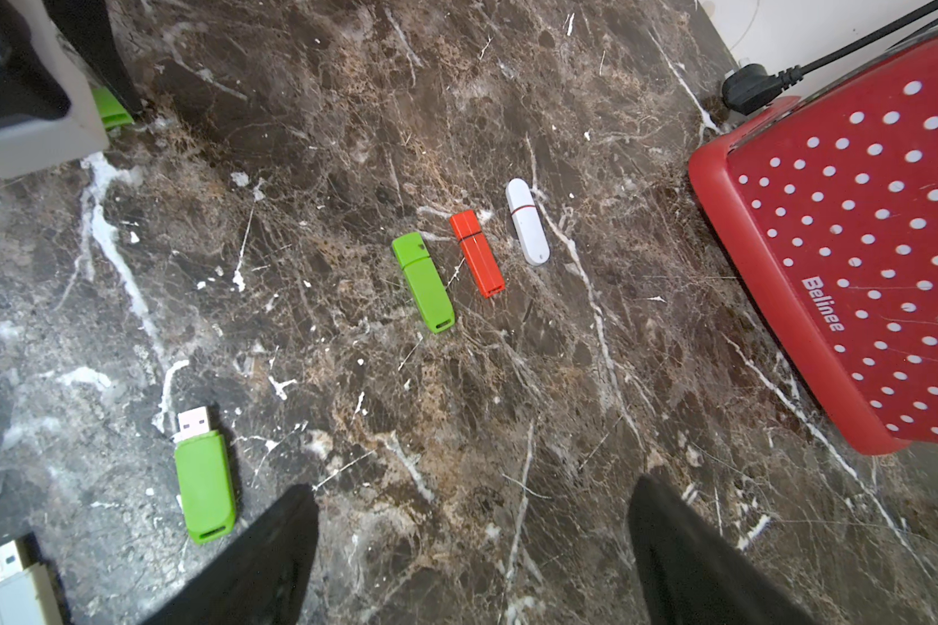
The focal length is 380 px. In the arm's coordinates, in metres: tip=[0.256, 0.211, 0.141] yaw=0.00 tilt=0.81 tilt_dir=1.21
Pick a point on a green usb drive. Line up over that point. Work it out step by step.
Green usb drive: at (419, 270)
Going straight down, the gripper lands at: (399, 447)
Gap right in the image ≈ 0.005 m
Gap up in the image ≈ 0.095 m
Image right, in the arm's axes = (cos(yaw), sin(yaw)) = (cos(0.00), sin(0.00)) = (1.000, 0.000)
Image up, in the arm's axes = (-sin(yaw), cos(yaw)) = (0.000, 1.000)
Move = gap right · image right + gap up · image up = 0.005 · (1.000, 0.000) + 0.095 · (0.000, 1.000) = (0.005, 0.095) m
Goal = tip + move = (0.256, 0.211) + (0.005, 0.095) = (0.261, 0.306) m
Length of the move = √(0.005² + 0.095²) = 0.095 m
Lined up already (within 0.02 m)? 0.095 ≥ 0.02, so no
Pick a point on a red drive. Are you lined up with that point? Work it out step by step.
Red drive: at (464, 221)
Going straight down, the gripper lands at: (399, 447)
Gap right in the image ≈ 0.033 m
Gap up in the image ≈ 0.130 m
Image right, in the arm's axes = (cos(yaw), sin(yaw)) = (cos(0.00), sin(0.00)) = (1.000, 0.000)
Image up, in the arm's axes = (-sin(yaw), cos(yaw)) = (0.000, 1.000)
Move = gap right · image right + gap up · image up = 0.033 · (1.000, 0.000) + 0.130 · (0.000, 1.000) = (0.033, 0.130) m
Goal = tip + move = (0.256, 0.211) + (0.033, 0.130) = (0.289, 0.341) m
Length of the move = √(0.033² + 0.130²) = 0.134 m
Lined up (within 0.02 m)? 0.134 ≥ 0.02, so no
